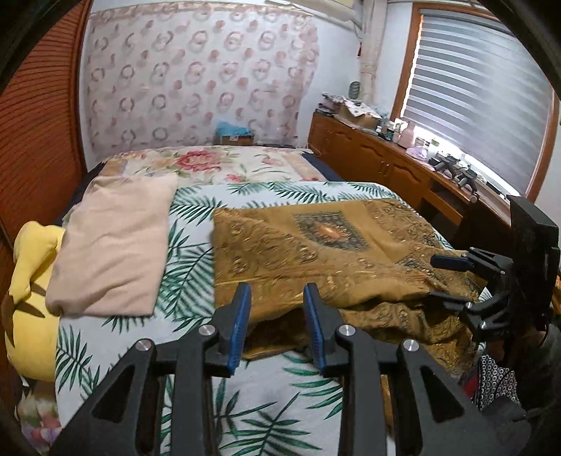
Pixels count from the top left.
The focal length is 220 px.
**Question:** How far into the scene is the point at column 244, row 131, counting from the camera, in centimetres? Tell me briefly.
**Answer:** Roughly 185.4 cm.

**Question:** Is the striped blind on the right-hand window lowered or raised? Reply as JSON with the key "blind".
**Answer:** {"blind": "lowered"}

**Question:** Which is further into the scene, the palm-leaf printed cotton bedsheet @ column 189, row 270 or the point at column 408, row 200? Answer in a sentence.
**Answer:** The point at column 408, row 200 is deeper.

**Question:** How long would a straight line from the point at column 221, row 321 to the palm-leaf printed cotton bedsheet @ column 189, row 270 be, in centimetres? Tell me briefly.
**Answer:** approx 16.8 cm

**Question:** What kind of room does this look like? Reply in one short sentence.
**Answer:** It looks like a bedroom.

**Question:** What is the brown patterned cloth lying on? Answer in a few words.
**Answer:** a white sheet with green leaves

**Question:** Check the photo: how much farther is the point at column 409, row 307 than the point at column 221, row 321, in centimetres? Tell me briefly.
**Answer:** Estimated 9.1 cm.

